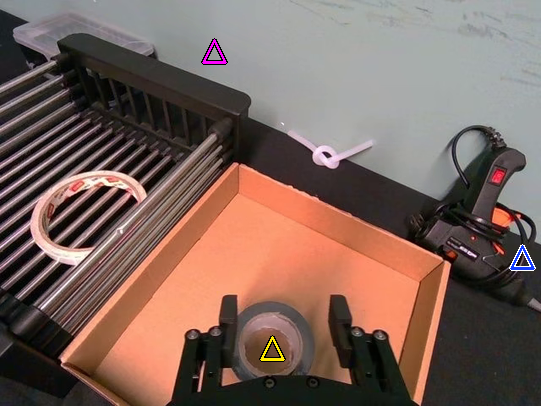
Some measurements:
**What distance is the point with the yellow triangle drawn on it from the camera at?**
24.5 centimeters

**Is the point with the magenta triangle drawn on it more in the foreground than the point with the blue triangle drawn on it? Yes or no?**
No

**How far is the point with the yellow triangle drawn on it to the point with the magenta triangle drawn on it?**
31.5 centimeters

